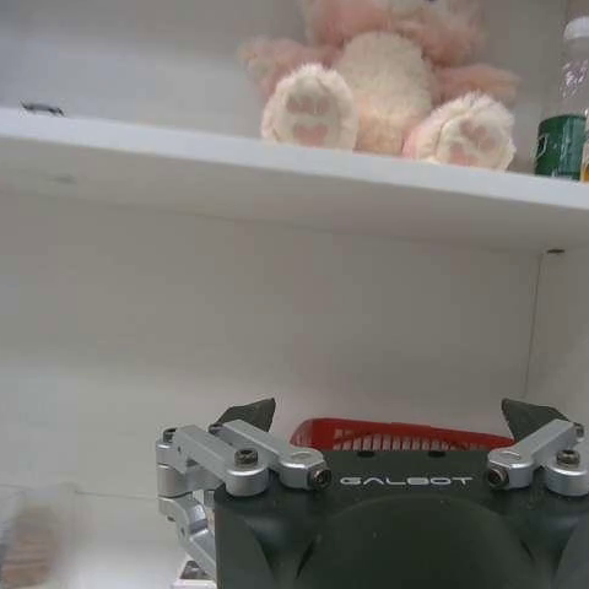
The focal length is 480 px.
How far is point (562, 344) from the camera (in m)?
0.478
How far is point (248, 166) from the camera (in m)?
0.306
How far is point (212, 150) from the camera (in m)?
0.304
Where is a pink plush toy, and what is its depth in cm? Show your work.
Position in the image: (390, 74)
Edge pixels: (258, 84), (515, 84)
Apparent size = 515 - 258 = 257 px
True size ≈ 23.2 cm
Depth = focal length · true size / apparent size = 480 · 23.2 / 257 = 43.3 cm
